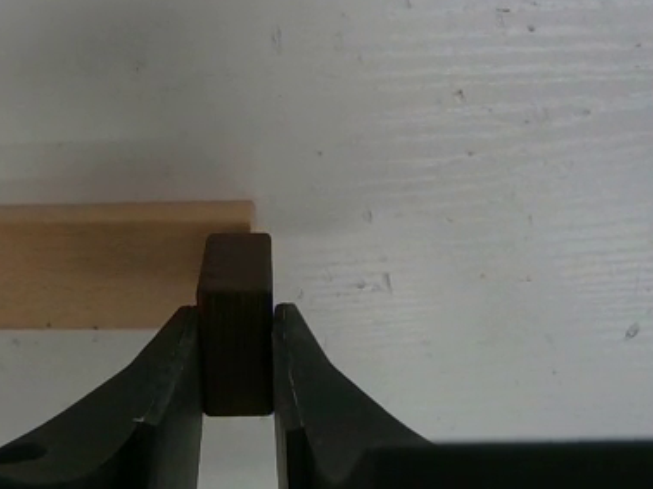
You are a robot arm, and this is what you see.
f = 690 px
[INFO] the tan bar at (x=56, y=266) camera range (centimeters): 16.4
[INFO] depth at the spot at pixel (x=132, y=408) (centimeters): 8.7
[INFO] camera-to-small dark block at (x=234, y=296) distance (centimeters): 13.3
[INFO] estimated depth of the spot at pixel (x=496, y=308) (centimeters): 18.8
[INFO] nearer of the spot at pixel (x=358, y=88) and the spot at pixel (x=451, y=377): spot at pixel (x=358, y=88)
